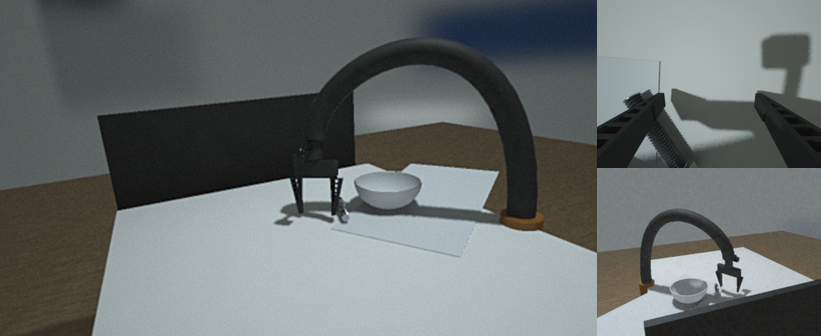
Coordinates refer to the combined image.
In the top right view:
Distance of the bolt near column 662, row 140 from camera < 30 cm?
yep
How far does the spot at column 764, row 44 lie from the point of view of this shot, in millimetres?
151 mm
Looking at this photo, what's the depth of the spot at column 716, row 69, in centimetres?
16.0 cm
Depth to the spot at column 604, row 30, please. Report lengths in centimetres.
16.9 cm
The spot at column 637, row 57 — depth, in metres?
0.168 m
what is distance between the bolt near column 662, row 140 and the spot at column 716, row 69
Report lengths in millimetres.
92 mm
